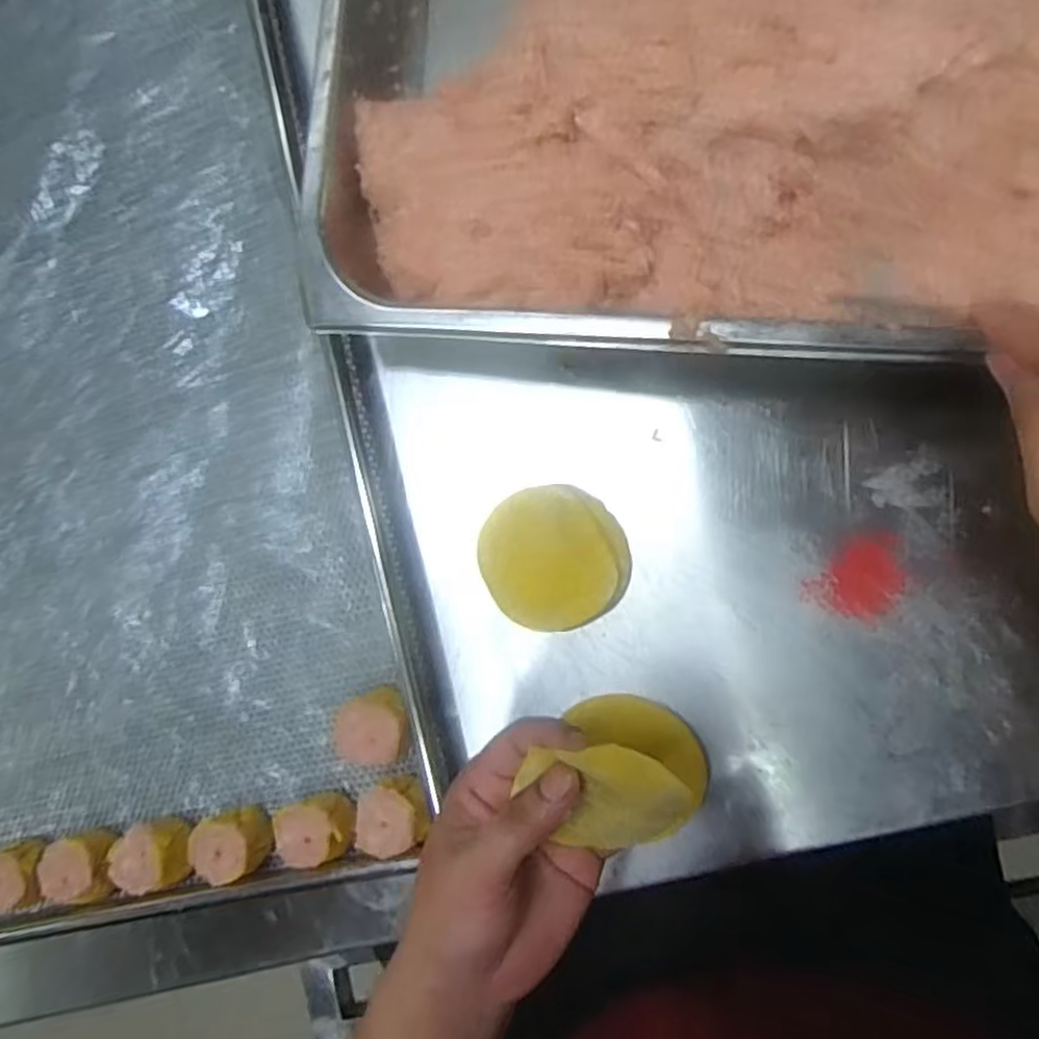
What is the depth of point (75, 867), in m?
0.422
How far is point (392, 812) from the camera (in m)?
0.388
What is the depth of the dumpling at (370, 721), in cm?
41.2
